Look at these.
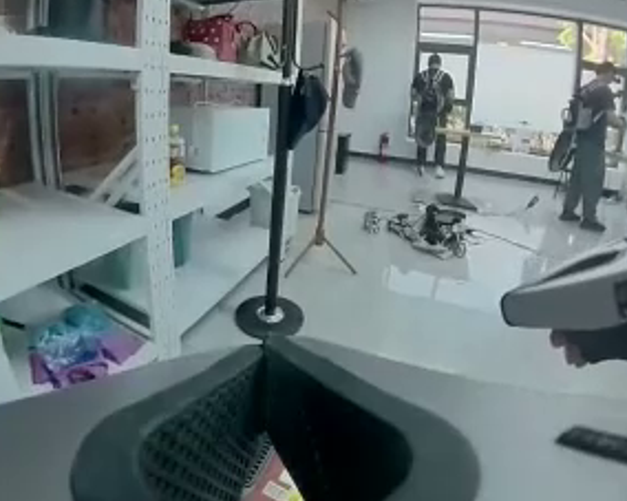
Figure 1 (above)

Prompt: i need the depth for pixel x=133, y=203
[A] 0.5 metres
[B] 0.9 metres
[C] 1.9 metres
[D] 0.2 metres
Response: B

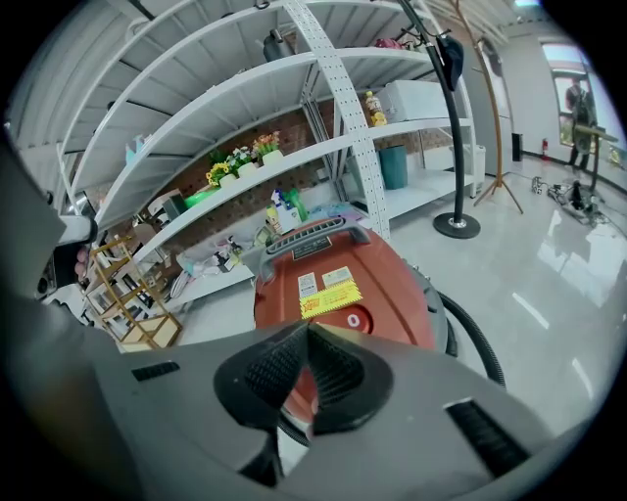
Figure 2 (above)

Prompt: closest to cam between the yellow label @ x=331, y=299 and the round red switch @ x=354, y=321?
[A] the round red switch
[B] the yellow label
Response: A

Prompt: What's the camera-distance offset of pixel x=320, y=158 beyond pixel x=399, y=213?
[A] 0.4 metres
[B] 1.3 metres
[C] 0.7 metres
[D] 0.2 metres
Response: A

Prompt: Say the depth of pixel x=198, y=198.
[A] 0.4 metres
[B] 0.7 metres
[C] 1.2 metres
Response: B

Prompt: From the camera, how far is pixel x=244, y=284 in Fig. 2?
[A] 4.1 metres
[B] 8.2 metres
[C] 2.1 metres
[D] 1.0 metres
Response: D

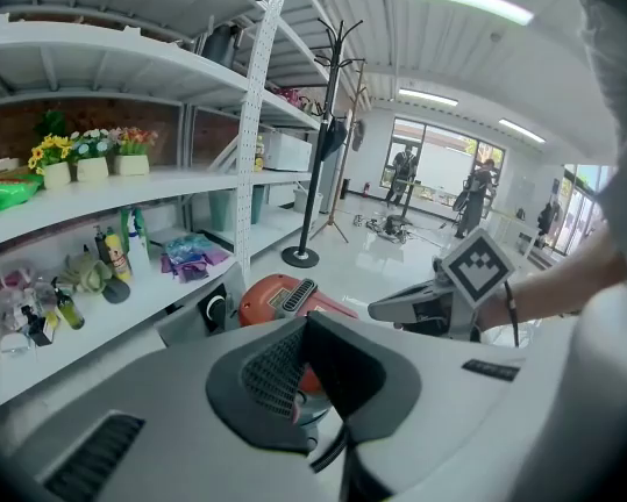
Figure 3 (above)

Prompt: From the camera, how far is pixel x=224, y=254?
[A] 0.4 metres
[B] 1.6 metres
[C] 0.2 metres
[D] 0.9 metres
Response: D

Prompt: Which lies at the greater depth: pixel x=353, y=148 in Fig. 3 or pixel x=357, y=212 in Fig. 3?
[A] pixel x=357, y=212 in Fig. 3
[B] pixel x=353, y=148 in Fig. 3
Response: A

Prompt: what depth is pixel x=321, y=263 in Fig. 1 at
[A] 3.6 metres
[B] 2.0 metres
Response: B

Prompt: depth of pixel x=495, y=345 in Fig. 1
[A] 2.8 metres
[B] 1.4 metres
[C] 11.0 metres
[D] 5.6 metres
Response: B

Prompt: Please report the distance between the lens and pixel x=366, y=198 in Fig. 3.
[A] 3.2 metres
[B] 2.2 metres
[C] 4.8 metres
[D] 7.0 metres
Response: C

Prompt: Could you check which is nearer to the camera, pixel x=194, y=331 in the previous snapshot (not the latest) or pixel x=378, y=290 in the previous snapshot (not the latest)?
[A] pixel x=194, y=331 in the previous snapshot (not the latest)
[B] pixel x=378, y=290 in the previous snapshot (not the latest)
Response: B

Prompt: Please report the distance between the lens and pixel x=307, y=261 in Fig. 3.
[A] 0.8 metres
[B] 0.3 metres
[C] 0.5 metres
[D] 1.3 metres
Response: D

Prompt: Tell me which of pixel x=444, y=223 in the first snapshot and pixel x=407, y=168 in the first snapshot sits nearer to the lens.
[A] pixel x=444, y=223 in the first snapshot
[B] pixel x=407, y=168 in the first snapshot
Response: A

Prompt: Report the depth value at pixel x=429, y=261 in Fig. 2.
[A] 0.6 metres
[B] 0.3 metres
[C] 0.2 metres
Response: A

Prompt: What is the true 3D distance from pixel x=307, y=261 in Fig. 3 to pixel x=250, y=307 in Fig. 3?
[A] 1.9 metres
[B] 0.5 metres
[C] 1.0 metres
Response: C

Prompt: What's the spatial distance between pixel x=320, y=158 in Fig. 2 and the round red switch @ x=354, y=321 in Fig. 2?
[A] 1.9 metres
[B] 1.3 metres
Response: B

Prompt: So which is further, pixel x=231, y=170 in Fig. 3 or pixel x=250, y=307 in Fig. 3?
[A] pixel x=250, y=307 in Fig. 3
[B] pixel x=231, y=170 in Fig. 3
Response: B

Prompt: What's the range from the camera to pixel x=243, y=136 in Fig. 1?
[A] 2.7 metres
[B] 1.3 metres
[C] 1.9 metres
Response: B

